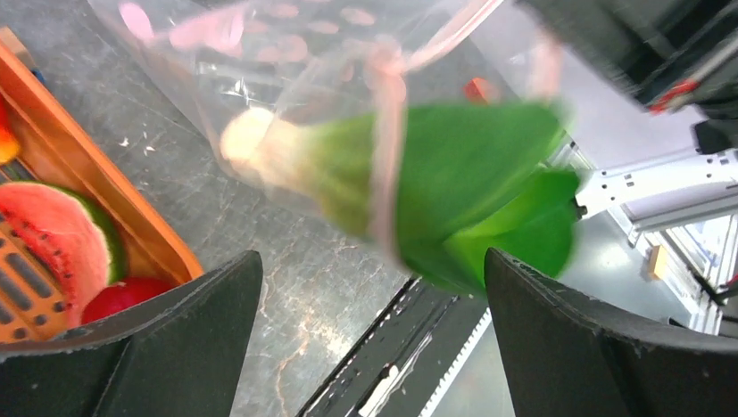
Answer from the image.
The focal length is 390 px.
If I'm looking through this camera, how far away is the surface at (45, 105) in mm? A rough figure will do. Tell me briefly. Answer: Approximately 260 mm.
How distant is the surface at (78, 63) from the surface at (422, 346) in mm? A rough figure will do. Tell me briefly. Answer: About 525 mm, straight-line.
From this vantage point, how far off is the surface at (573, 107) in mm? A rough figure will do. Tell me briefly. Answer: Looks like 740 mm.
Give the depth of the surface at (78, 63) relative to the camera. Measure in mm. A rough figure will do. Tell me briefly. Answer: Close to 430 mm.
